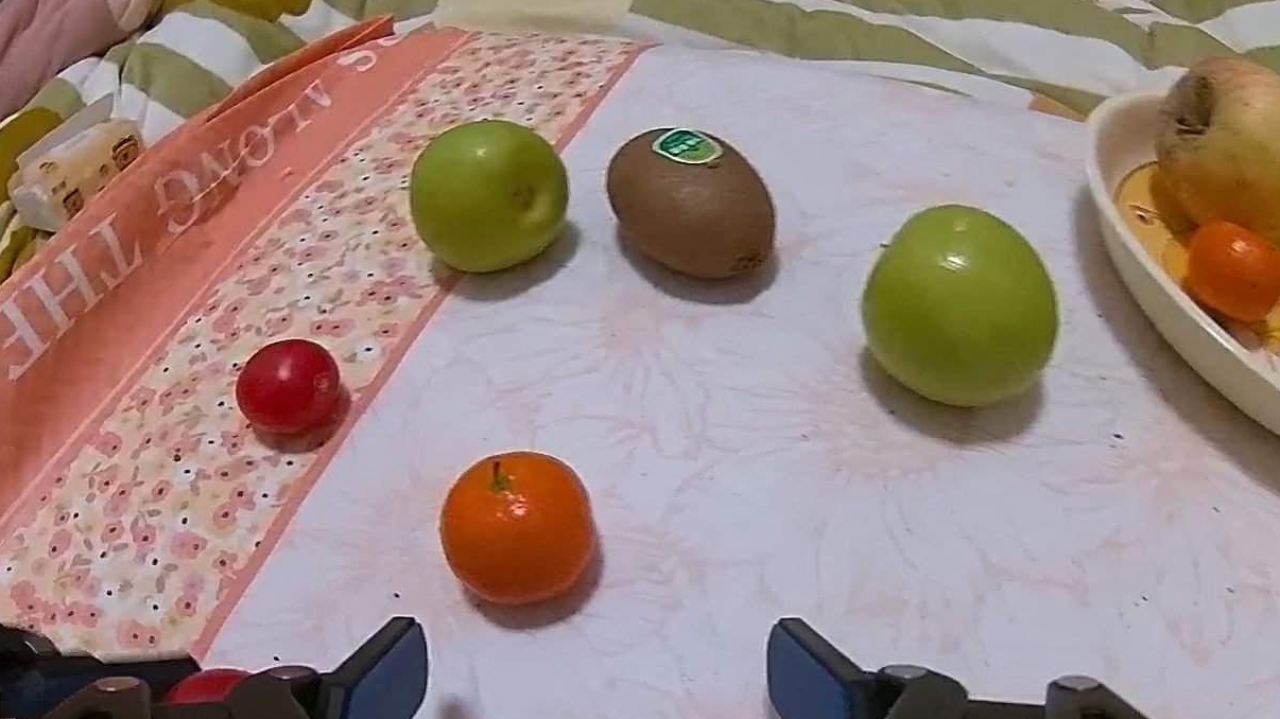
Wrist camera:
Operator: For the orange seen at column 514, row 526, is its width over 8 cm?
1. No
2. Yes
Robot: 1
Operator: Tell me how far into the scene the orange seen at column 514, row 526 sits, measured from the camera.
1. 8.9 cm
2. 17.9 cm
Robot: 2
